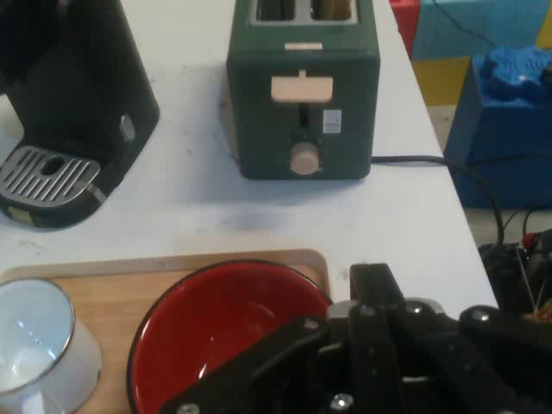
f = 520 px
how far away is the spot at pixel [519, 172] from the camera in this shot
[A] 1643 mm [B] 1122 mm
Answer: B
how far away is the spot at pixel [379, 310] from the camera in this shot
[A] 134 mm [B] 554 mm [C] 272 mm
Answer: A
how far away is the spot at pixel [369, 54] from the camera in this shot
[A] 423 mm [B] 913 mm
Answer: A
how far away is the spot at pixel [132, 398] from the camera in this shot
[A] 174 mm [B] 361 mm [C] 746 mm
Answer: B
how far away is the spot at pixel [303, 247] from the camera in this shot
[A] 1035 mm [B] 108 mm [C] 230 mm [D] 488 mm
Answer: D
how far away is the spot at pixel [209, 174] from the camera in this shot
[A] 312 mm [B] 558 mm [C] 997 mm
Answer: B
